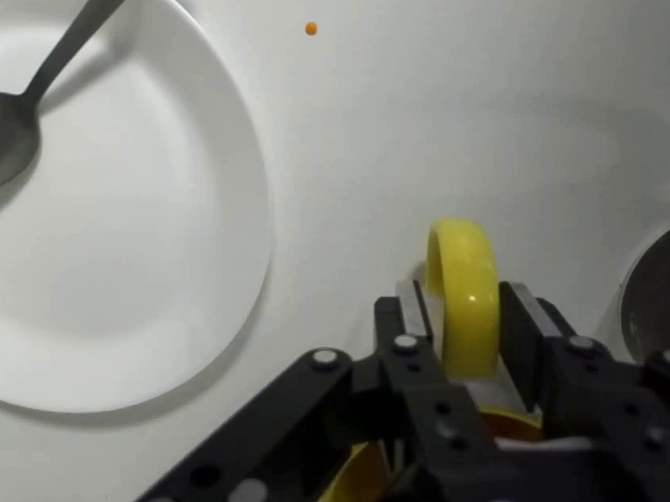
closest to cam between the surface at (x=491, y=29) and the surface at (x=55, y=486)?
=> That's the surface at (x=491, y=29).
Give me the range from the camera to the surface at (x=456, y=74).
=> Its depth is about 204 mm.
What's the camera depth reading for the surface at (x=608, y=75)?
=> It's 200 mm away.
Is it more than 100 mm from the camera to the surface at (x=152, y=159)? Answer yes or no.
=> yes
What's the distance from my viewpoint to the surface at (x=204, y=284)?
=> Estimated at 229 mm.
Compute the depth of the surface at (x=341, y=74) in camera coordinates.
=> Around 208 mm.
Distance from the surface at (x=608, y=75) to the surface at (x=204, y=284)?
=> The distance is about 178 mm.
